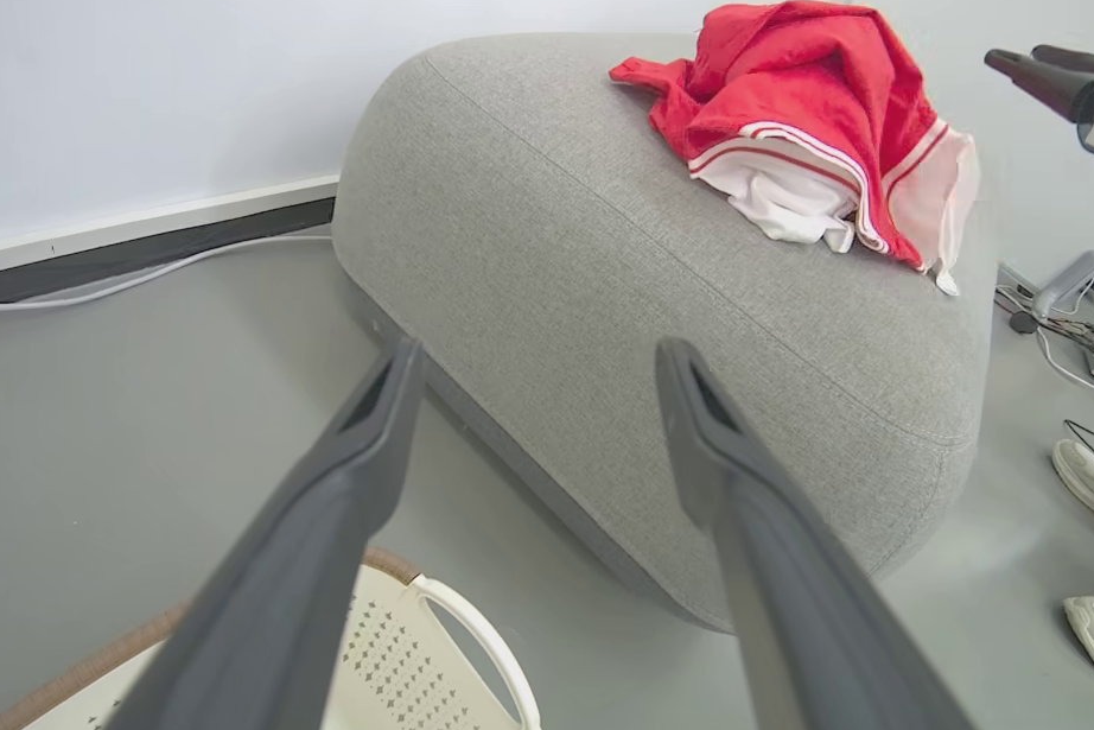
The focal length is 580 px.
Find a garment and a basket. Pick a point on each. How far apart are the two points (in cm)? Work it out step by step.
Garment: pixel (796, 119), depth ≈ 36.8 cm
Basket: pixel (417, 718), depth ≈ 34.7 cm
Gap in the image plane ≈ 44.3 cm
Depth gap = 36.8 - 34.7 = 2.1 cm
Distance = √(gap in the image plane² + depth gap²) = √(44.3² + 2.1²) = 44.3 cm
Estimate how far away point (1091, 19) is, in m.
0.966
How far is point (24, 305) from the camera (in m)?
0.466
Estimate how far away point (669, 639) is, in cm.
48.1
